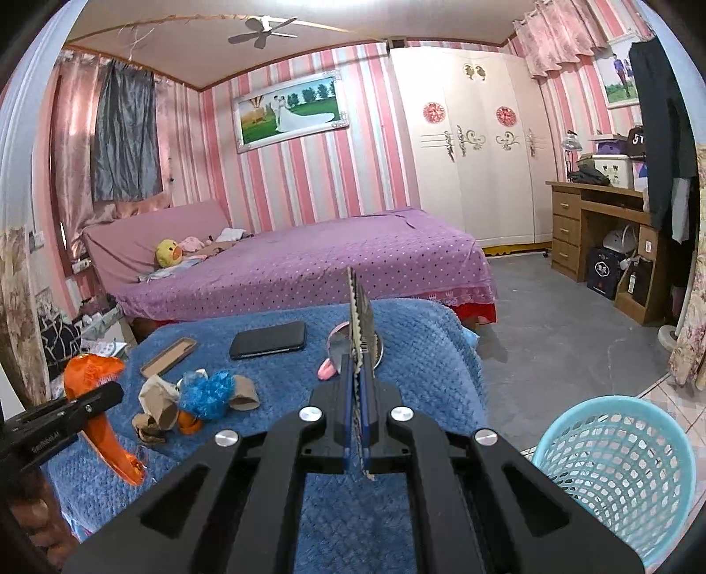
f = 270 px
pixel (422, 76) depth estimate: 187.9 cm
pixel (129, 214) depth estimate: 157.3 cm
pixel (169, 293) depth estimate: 124.3 cm
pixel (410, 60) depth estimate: 182.8 cm
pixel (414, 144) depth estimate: 212.7 cm
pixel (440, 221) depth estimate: 161.7 cm
